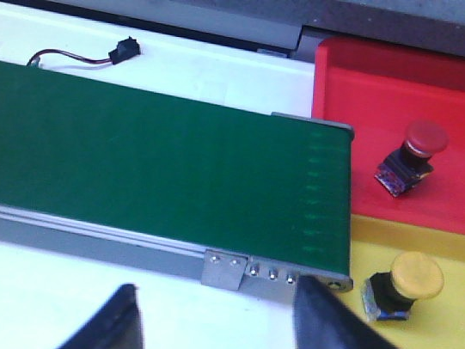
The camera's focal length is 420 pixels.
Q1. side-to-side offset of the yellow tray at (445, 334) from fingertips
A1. right 19.5 cm

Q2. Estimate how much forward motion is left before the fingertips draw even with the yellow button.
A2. 17.6 cm

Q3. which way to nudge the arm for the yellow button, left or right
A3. right

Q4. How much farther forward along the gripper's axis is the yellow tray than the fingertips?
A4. 20.6 cm

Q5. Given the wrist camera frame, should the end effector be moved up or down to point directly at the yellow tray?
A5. down

